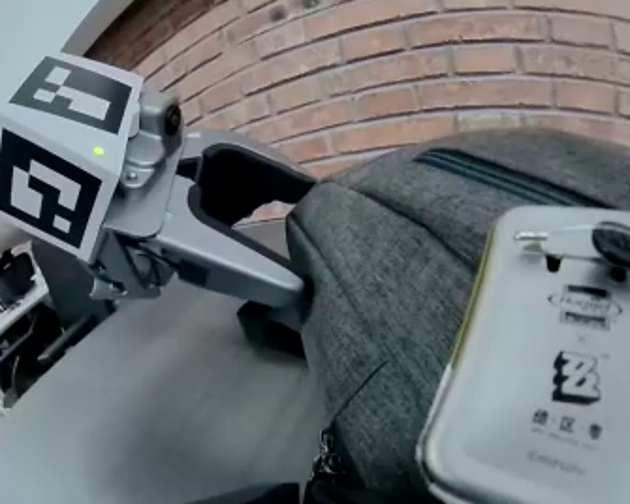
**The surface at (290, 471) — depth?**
Approximately 135 millimetres.

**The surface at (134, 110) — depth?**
Approximately 134 millimetres.

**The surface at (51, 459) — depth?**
Approximately 167 millimetres.

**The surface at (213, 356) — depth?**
Approximately 265 millimetres.

